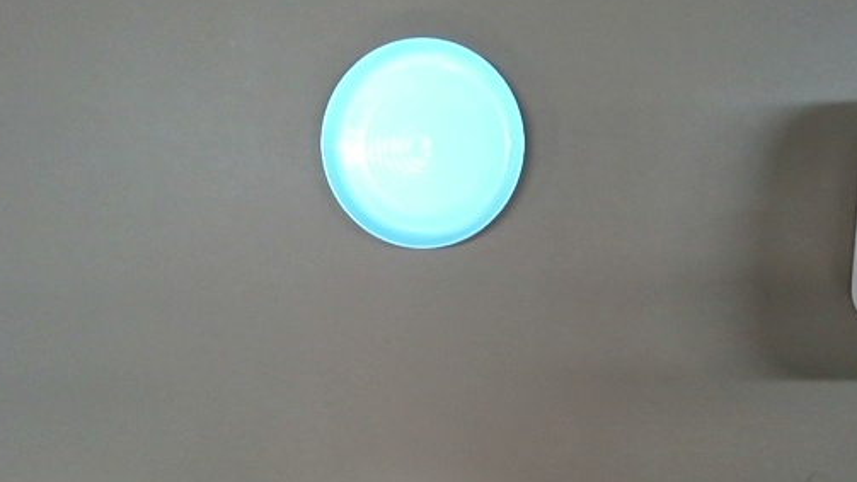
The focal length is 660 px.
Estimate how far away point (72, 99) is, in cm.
62.2
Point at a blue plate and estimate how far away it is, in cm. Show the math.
Pixel: (423, 125)
Opposite edges: (350, 70), (496, 215)
Size in pixels = sqrt((496 - 350)^2 + (215 - 70)^2) = 206 px
Real size ≈ 18.5 cm
Distance from the camera = focal length * real size / size in pixels = 660 * 18.5 / 206 = 59.3 cm
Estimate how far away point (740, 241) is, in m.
0.617
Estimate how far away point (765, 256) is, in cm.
61.8
